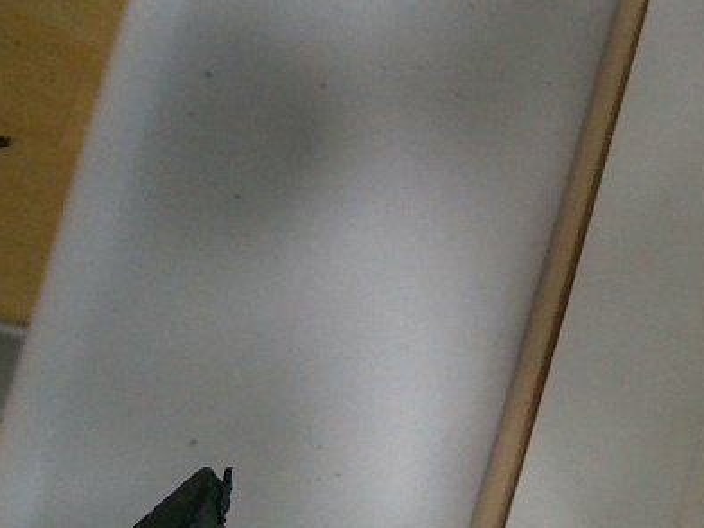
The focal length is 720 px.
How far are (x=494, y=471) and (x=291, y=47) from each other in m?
0.162

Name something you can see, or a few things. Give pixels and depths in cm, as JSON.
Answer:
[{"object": "drawer", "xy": [338, 228], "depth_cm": 22.6}, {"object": "thin wooden edge strip", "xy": [555, 322], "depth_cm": 25.8}]

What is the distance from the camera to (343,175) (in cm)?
22.6

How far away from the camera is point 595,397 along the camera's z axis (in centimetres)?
23.0

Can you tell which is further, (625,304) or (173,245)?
(625,304)

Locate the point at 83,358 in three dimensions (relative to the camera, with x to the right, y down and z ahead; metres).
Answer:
(-0.069, 0.025, 0.192)

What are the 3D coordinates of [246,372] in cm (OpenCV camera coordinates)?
(-3.0, 3.2, 21.3)

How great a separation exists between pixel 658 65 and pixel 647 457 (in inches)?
5.50

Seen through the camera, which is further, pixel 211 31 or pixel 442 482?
pixel 442 482

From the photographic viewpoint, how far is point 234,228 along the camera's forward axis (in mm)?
210

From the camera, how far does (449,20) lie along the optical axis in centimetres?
24.2

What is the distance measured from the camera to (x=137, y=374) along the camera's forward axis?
0.651 ft

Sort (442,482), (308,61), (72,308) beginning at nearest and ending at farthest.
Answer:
(72,308) → (308,61) → (442,482)

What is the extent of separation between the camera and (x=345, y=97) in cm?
22.6

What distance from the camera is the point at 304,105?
21.9 cm

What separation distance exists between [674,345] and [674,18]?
0.122m

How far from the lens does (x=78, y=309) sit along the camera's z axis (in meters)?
0.191

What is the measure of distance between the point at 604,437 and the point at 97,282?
0.519 ft
